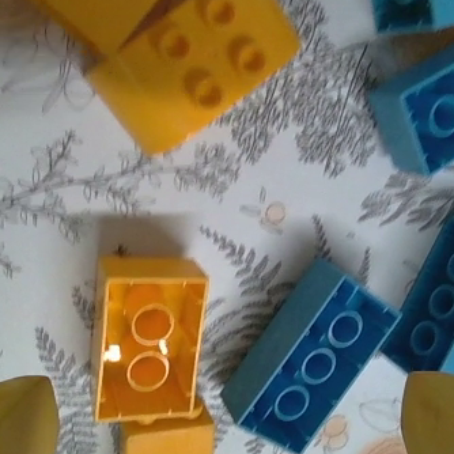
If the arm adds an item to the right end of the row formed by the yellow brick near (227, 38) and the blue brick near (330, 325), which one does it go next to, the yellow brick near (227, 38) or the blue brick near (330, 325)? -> the blue brick
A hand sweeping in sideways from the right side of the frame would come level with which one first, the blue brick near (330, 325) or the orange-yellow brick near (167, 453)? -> the blue brick
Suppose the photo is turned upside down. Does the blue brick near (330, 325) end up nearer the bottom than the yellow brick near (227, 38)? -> no
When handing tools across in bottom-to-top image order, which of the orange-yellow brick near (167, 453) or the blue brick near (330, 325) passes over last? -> the blue brick
